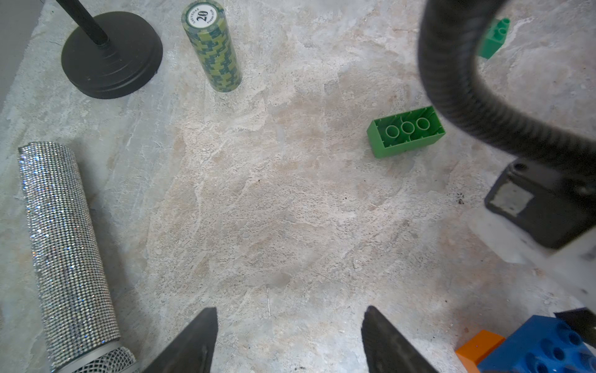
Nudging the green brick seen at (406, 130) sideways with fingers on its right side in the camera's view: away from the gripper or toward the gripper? toward the gripper
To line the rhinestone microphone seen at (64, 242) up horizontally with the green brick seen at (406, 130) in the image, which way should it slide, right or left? right
